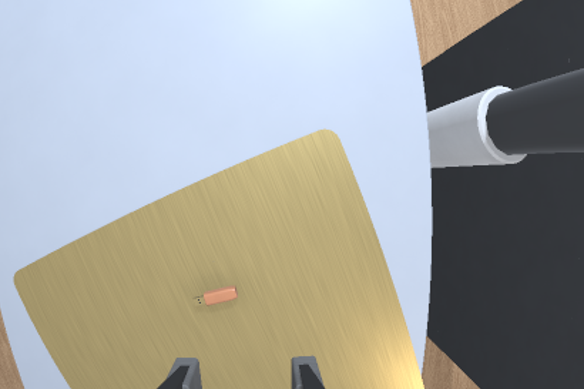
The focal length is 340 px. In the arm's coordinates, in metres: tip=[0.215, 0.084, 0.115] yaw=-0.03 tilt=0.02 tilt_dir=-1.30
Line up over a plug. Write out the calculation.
Plug: at (217, 295)
Spot straight below the gripper: (255, 261)
Error right in the picture: about -0.038 m
Error up in the picture: about -0.031 m
Picture right, in the arm's axes = (cos(yaw), sin(yaw)) = (cos(-0.03), sin(-0.03)) = (1.000, -0.030)
Picture up, in the arm's axes = (-sin(yaw), cos(yaw)) = (0.030, 1.000)
Move = error right * picture right + error up * picture up = -0.038 * (1.000, -0.030) + (-0.031) * (0.030, 1.000) = (-0.039, -0.030) m
Target = tip + move = (0.215, 0.084) + (-0.039, -0.030) = (0.176, 0.054) m
Length of the move = sqrt((-0.039)^2 + (-0.030)^2) = 0.049 m
Already lined up (within 0.02 m)? 0.049 >= 0.02, so no
